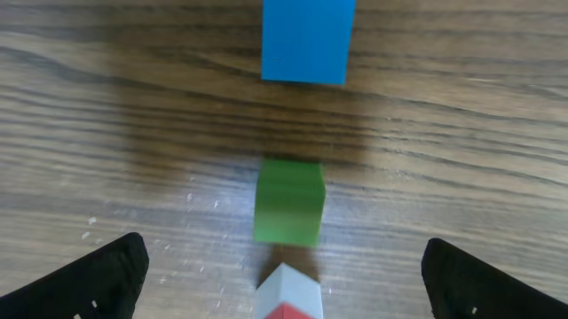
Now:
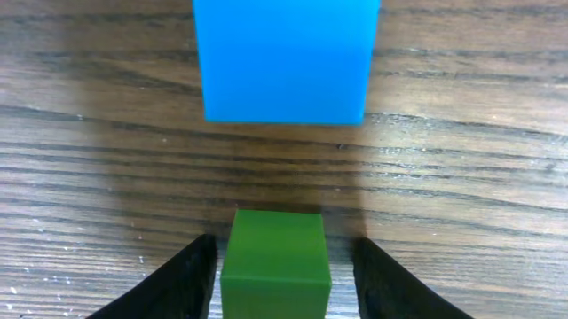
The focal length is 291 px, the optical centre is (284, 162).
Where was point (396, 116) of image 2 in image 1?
[370, 95]
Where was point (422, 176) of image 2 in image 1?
[388, 138]
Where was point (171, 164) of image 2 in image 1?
[222, 123]
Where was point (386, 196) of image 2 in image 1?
[365, 152]
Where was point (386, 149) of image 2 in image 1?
[364, 117]
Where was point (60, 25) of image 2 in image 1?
[168, 30]
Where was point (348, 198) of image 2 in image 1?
[339, 153]
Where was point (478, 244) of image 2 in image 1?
[431, 193]
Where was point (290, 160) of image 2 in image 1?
[301, 123]
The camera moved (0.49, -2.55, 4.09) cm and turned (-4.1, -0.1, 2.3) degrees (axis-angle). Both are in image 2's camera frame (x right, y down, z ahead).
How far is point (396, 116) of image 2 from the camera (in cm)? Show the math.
Match in image 1: (370, 95)
Lens distortion: small
Corrected for the turn = (370, 95) rotated by (4.1, 0.1, -2.3) degrees = (369, 69)
Parallax in y = 69 - 116 = -47 px
Pixels from centre = 69 - 162 = -93 px
Depth = (focal length * move down - pixels from centre * move ahead) / parallax = (291 * (-2.55) - (-93) * 4.09) / (-47) = (-742.05 - (-380.37)) / (-47) = -361.68 / (-47) = 7.7 cm
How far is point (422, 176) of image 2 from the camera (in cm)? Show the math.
Match in image 1: (388, 138)
Lens distortion: small
Corrected for the turn = (388, 138) rotated by (4.1, 0.1, -2.3) degrees = (388, 113)
Parallax in y = 113 - 176 = -63 px
Pixels from centre = 113 - 162 = -49 px
Depth = (focal length * move down - pixels from centre * move ahead) / parallax = (291 * (-2.55) - (-49) * 4.09) / (-63) = (-742.05 - (-200.41)) / (-63) = -541.64 / (-63) = 8.6 cm
